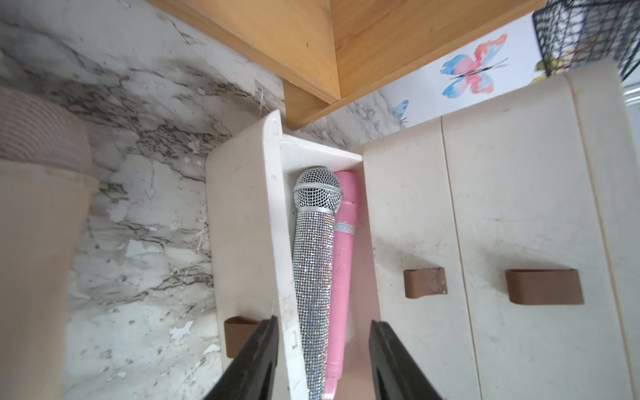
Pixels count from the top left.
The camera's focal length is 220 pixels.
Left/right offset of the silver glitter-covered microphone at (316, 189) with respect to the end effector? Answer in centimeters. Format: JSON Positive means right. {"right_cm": -0.6}
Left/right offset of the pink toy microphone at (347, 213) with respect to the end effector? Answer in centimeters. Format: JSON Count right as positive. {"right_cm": 2.7}
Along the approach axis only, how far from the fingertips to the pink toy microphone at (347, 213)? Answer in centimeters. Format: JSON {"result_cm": 14.9}
